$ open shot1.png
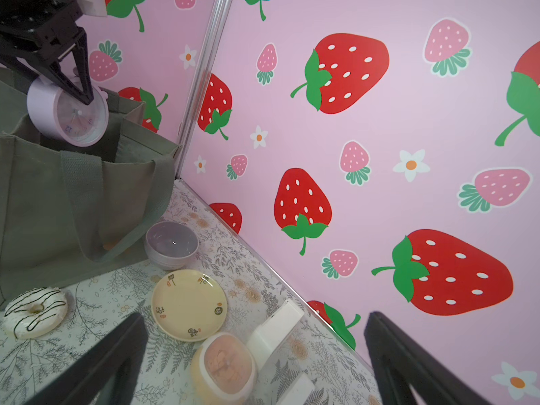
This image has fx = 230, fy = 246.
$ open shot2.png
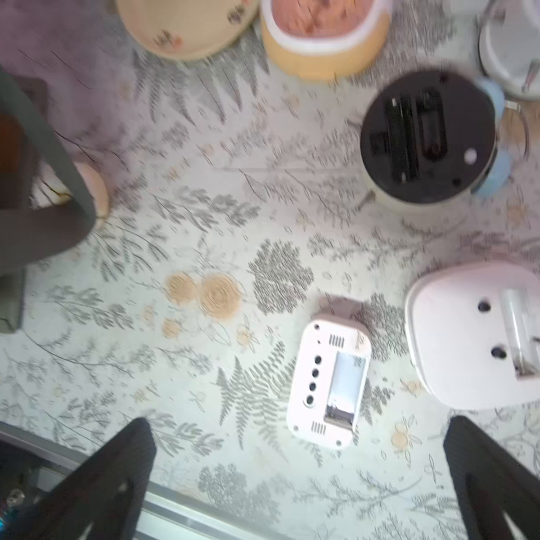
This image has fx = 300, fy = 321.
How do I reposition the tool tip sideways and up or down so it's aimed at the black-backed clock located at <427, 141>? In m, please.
Aiming the tool tip at the black-backed clock located at <427, 141> without moving forward requires 0.08 m right and 0.07 m up.

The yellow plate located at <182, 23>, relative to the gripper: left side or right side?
From the hand's current position, the yellow plate located at <182, 23> is to the left.

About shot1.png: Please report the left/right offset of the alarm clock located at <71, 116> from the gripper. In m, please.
The lateral move that lines the hand up with the alarm clock located at <71, 116> is 0.25 m left.

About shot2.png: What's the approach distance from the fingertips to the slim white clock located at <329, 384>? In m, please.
The forward distance from the fingertips along the approach axis to the slim white clock located at <329, 384> is 0.11 m.

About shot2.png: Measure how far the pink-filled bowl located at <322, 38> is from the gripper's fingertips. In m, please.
Measured at the fingertips, my distance to the pink-filled bowl located at <322, 38> is 0.25 m.

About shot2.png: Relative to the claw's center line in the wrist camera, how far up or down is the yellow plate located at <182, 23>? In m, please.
In the gripper frame, the vertical correction needed to align with the yellow plate located at <182, 23> is 0.15 m up.

